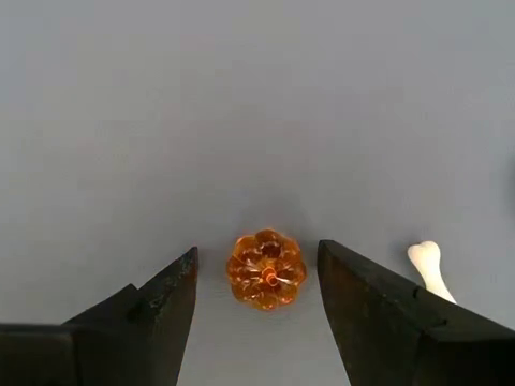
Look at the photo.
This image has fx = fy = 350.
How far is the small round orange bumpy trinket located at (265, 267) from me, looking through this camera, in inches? 4.1 in
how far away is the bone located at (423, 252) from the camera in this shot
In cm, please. 10.5 cm
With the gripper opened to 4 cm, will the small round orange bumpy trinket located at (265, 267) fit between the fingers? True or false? true
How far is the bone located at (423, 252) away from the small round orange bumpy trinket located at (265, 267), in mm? 49 mm
